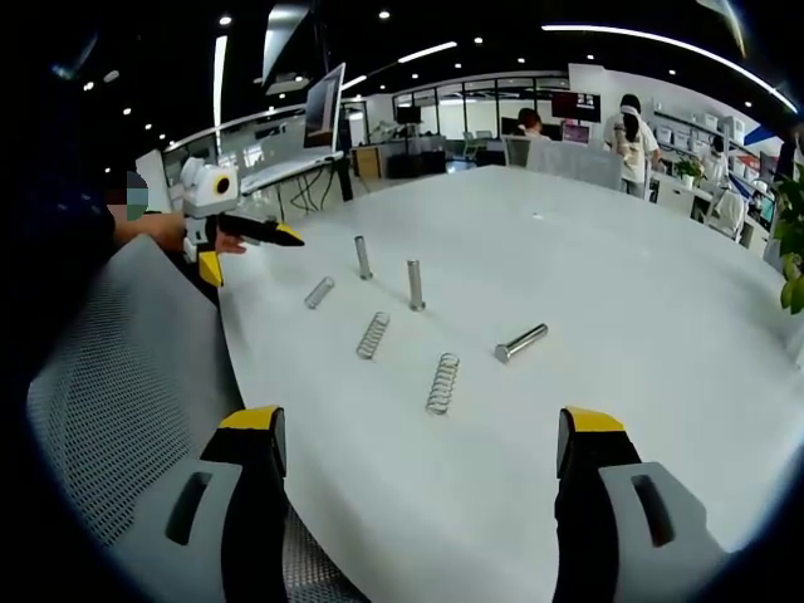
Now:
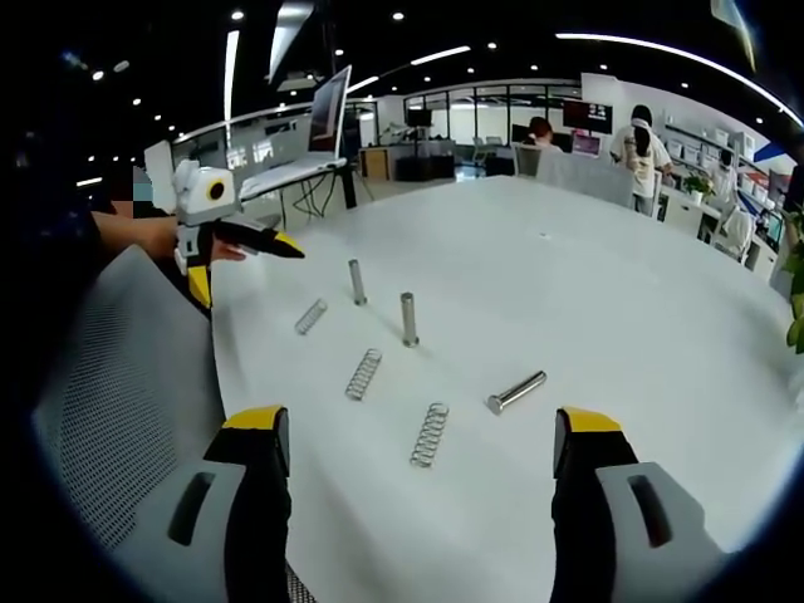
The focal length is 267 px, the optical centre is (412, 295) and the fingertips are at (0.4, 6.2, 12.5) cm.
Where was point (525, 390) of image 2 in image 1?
[529, 340]
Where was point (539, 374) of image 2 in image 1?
[541, 326]
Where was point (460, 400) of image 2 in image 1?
[468, 351]
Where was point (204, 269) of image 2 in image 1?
[214, 254]
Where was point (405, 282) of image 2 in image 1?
[407, 258]
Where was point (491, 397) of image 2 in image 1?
[498, 346]
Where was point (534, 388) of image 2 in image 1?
[538, 338]
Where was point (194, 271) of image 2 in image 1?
[205, 256]
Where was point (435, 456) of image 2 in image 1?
[449, 403]
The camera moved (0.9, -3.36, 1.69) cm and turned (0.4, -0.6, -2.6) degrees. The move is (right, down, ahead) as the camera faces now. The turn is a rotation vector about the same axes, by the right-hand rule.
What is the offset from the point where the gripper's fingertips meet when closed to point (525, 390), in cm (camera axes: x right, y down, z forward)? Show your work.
In image 1: (529, 340)
Lens distortion: too large to triangulate
Estimated depth ~ 20.2 cm
Right of the camera ~ 9.5 cm
Down from the camera ~ 8.1 cm
From the fingertips = (right, down, depth) - fingertips = (9.5, 8.1, 20.2) - (0.4, 6.2, 12.5) = (9.1, 1.9, 7.7) cm
If I closed now, would that point be between the fingertips? no
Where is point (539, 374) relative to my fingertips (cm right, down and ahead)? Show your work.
In image 1: (541, 326)
Lens distortion: too large to triangulate
Estimated depth ~ 21.1 cm
Right of the camera ~ 11.3 cm
Down from the camera ~ 7.1 cm
From the fingertips = (right, down, depth) - fingertips = (11.3, 7.1, 21.1) - (0.4, 6.2, 12.5) = (10.9, 0.9, 8.6) cm
If I closed now, would that point be between the fingertips? no
